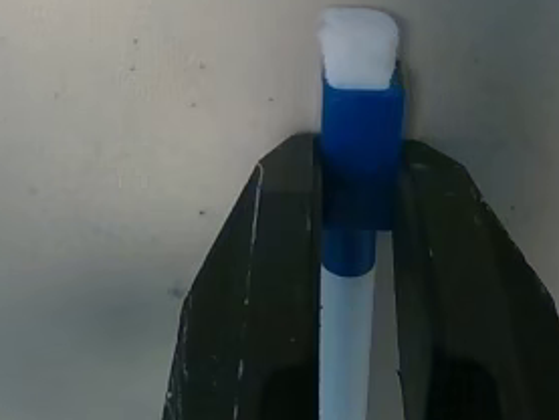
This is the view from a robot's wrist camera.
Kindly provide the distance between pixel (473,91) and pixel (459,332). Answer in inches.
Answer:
1.7
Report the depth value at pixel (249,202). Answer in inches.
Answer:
4.1
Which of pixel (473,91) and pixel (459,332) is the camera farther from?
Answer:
pixel (473,91)
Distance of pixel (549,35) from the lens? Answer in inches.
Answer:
4.3
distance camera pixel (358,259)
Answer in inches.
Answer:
4.7
